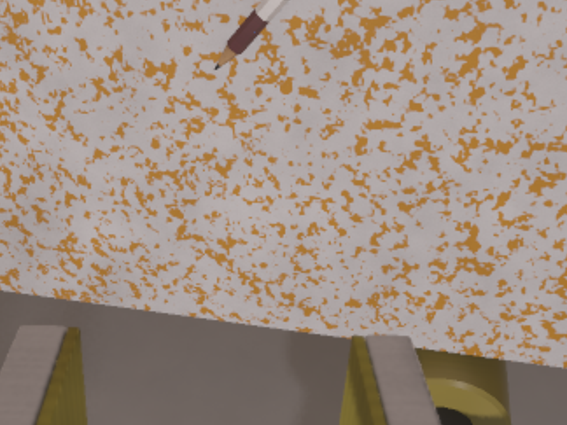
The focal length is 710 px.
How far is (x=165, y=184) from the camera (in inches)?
17.93

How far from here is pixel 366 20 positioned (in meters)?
0.37

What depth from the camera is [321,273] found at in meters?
0.47

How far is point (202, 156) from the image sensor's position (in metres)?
0.44

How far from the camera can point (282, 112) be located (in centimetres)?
41.1

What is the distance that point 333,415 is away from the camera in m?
0.79

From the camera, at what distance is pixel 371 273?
463 millimetres

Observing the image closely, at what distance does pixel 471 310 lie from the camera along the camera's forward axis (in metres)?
0.46
